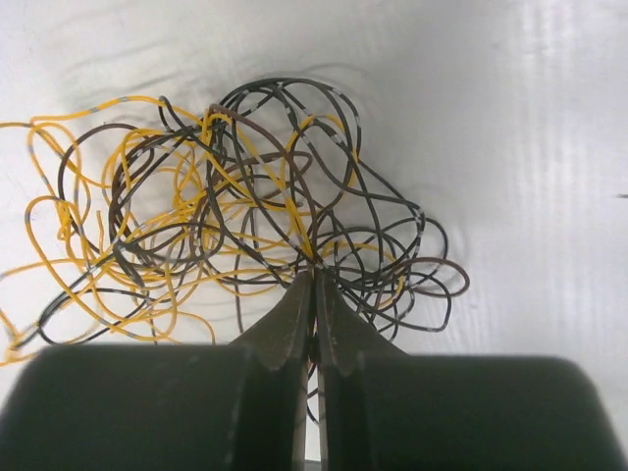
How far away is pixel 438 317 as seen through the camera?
18.3 centimetres

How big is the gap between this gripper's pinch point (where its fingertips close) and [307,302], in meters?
0.042

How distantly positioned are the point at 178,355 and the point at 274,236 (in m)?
0.152

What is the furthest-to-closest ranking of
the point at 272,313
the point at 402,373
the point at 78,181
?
the point at 78,181 → the point at 272,313 → the point at 402,373

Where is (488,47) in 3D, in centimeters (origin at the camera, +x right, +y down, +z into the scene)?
(5.5, -6.1, 12.4)

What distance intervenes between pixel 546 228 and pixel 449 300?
0.170 ft

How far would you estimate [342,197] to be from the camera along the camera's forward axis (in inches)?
6.31

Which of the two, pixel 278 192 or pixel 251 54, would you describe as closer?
pixel 251 54

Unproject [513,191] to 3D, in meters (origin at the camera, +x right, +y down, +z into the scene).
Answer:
(0.074, -0.016, 0.145)

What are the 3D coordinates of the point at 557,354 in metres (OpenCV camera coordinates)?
(0.112, 0.057, 0.176)

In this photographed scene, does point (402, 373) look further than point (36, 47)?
No

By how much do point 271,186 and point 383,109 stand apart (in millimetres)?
58

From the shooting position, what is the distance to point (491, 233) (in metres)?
0.155

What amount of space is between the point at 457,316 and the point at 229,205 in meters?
0.119

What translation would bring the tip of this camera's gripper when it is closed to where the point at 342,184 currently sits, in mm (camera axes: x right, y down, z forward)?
(11, -38, 8)

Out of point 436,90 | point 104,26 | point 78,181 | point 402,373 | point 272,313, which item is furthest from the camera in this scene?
point 78,181

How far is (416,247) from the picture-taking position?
16.4 cm

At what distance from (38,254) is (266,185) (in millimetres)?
180

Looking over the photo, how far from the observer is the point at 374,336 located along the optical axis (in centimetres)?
8.5

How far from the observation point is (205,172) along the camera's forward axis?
6.62 inches

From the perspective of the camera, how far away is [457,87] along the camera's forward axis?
0.132 m

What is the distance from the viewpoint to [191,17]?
0.471ft

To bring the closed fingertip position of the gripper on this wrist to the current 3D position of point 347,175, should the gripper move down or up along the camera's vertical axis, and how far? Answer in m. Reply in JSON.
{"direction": "up", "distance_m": 0.041}

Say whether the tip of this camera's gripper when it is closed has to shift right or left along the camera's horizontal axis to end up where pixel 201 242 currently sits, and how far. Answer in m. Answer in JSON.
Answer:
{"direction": "left", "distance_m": 0.055}

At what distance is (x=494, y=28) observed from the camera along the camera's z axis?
12.1cm
